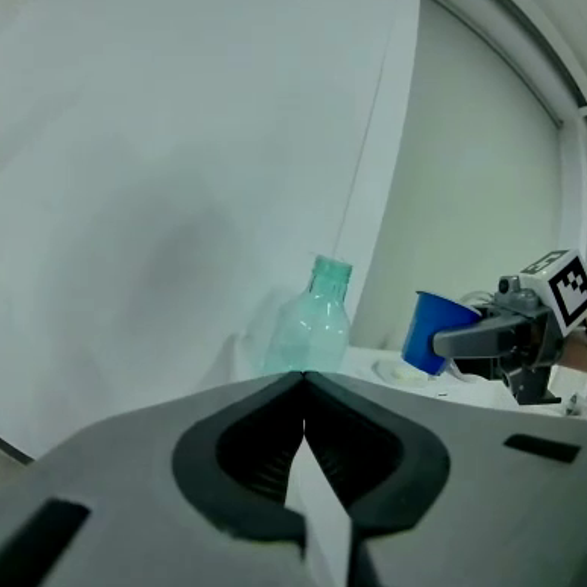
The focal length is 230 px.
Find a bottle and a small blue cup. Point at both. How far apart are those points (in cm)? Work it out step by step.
Bottle: pixel (311, 328), depth ≈ 34.0 cm
Small blue cup: pixel (437, 314), depth ≈ 20.2 cm
Gap in the image plane ≈ 12.8 cm
Depth gap = 34.0 - 20.2 = 13.8 cm
Total distance = sqrt(gap in the image plane^2 + depth gap^2) = sqrt(12.8^2 + 13.8^2) = 18.8 cm
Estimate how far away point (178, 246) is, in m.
0.430
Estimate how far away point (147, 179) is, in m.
0.404
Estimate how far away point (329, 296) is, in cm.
36.0
